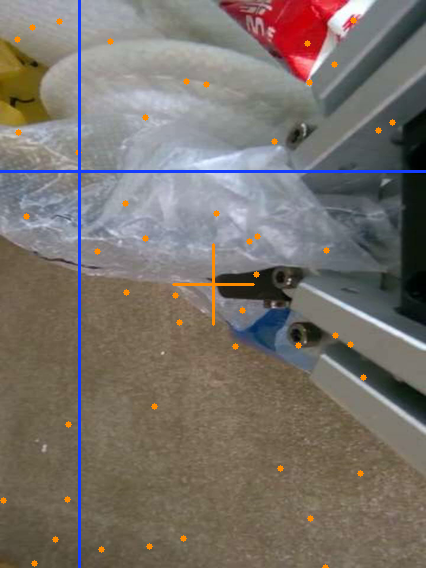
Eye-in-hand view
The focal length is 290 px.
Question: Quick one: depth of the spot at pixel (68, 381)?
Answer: About 19.3 inches

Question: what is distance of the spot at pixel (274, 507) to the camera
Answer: About 12.1 inches

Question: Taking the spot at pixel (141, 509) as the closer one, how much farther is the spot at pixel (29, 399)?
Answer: About 5.7 inches

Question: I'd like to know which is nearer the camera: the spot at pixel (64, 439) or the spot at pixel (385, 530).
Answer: The spot at pixel (385, 530)

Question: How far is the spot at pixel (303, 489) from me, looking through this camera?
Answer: About 11.8 inches

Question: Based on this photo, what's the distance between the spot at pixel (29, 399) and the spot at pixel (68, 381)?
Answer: About 3.4 inches

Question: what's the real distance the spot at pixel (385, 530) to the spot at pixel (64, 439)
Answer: About 14.3 inches

